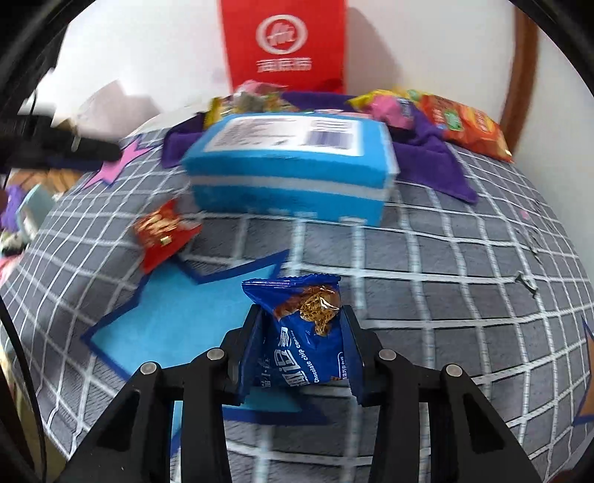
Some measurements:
From the camera's point of view, is the spot at (326, 125) or the spot at (417, 160) farther away?
a. the spot at (326, 125)
b. the spot at (417, 160)
b
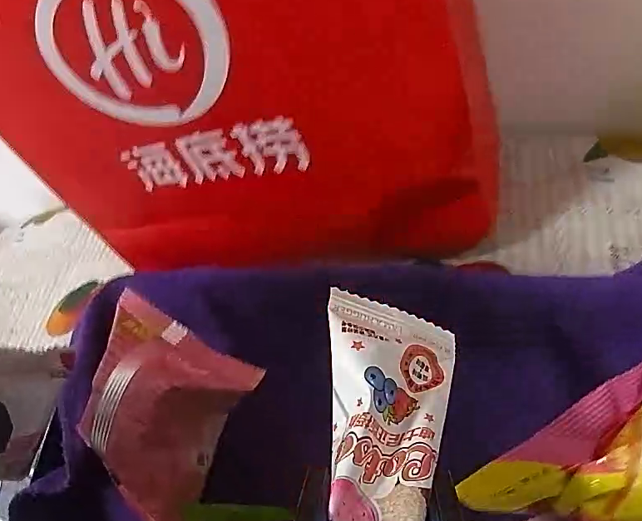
From the camera's point of view, is the spot at (597, 31) or the spot at (373, 12) farther away?
a. the spot at (373, 12)
b. the spot at (597, 31)
b
